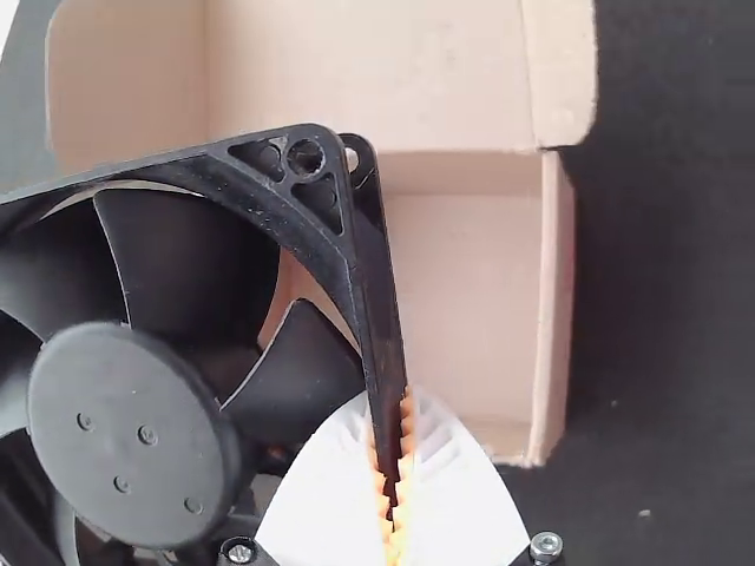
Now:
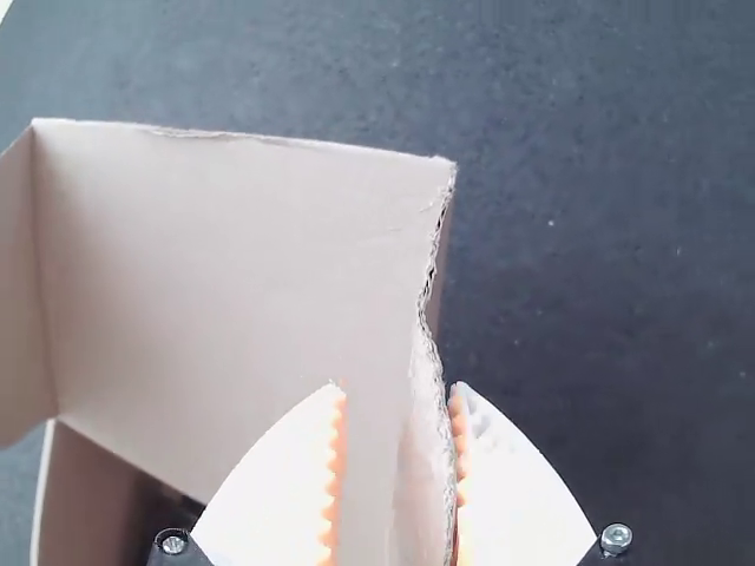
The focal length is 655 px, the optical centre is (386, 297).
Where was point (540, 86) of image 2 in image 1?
out of view
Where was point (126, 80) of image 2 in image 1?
out of view
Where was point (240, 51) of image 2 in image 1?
out of view
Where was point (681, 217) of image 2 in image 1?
out of view
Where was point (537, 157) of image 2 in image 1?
out of view
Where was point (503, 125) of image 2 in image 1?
out of view
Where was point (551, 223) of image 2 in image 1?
out of view
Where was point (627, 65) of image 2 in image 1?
out of view
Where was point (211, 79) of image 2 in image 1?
out of view
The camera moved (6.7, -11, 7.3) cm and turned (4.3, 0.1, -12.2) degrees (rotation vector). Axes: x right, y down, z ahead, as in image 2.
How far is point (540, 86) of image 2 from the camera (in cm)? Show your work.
Match in image 1: out of view, so can't triangulate
Depth ≈ 29.7 cm
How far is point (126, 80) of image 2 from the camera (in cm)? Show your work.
Match in image 1: out of view, so can't triangulate
Depth ≈ 40.1 cm
